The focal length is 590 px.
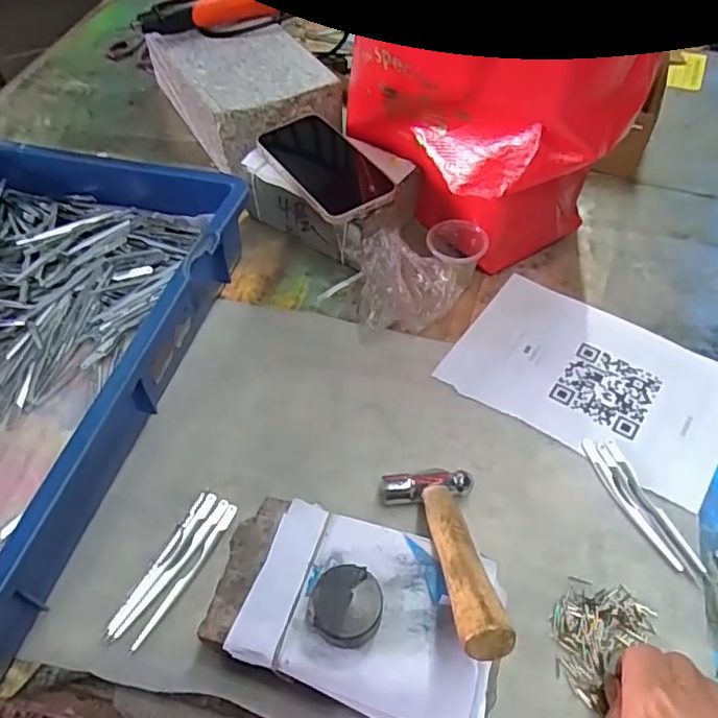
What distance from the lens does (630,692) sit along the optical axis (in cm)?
29.8

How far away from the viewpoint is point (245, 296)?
1.734ft

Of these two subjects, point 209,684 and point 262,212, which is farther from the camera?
point 262,212

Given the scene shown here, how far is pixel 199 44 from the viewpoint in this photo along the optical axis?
63.5cm

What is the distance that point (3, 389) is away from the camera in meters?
0.454

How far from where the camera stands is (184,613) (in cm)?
36.6

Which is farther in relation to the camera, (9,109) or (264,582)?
(9,109)

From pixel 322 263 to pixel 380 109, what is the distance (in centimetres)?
14.3

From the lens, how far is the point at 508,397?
0.456m

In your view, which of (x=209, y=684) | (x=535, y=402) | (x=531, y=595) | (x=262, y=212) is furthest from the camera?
(x=262, y=212)

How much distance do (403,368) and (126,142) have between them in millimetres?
435

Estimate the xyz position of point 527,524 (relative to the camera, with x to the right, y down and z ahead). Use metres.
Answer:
(0.114, 0.112, 0.398)

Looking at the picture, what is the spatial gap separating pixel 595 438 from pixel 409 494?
0.490ft

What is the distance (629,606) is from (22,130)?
74.2cm

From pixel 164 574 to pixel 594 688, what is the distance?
27.0 centimetres

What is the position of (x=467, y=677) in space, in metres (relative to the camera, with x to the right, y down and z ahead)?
(0.056, 0.165, 0.304)

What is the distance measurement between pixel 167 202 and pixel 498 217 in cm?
29.7

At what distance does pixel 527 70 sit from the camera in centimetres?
39.3

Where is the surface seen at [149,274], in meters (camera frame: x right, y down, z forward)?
(-0.184, -0.074, 0.518)

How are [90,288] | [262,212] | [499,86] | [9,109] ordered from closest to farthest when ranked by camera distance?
[499,86]
[90,288]
[262,212]
[9,109]

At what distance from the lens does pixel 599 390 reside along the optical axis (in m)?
0.462

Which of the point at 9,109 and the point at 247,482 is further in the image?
the point at 9,109

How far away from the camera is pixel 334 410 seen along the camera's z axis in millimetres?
459
